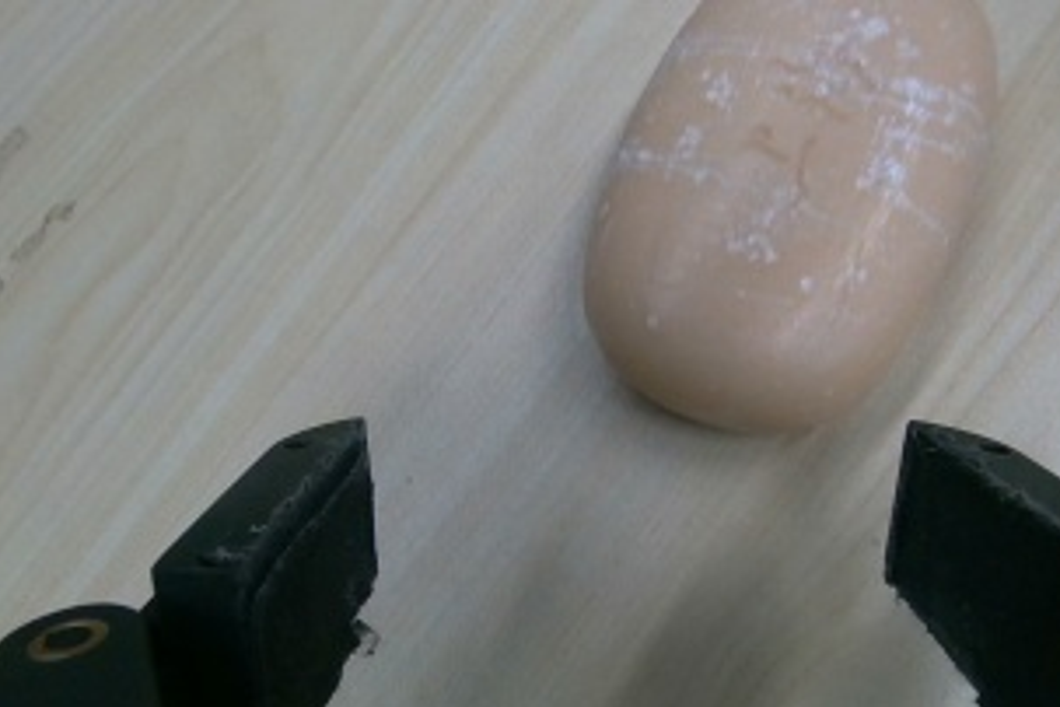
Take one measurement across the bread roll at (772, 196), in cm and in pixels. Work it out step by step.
True size: about 5.7 cm
Edge pixels: (613, 157), (956, 242)
Size in pixels = sqrt((956 - 613)^2 + (242 - 157)^2) = 353 px
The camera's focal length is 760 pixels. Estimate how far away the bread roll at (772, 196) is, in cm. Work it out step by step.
Depth = focal length * true size / size in pixels = 760 * 5.7 / 353 = 12.3 cm
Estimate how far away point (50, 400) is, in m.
0.163
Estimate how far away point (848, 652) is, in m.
0.126
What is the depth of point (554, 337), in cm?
14.7
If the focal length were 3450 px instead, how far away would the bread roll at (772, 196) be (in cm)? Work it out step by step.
Depth = focal length * true size / size in pixels = 3450 * 5.7 / 353 = 55.7 cm
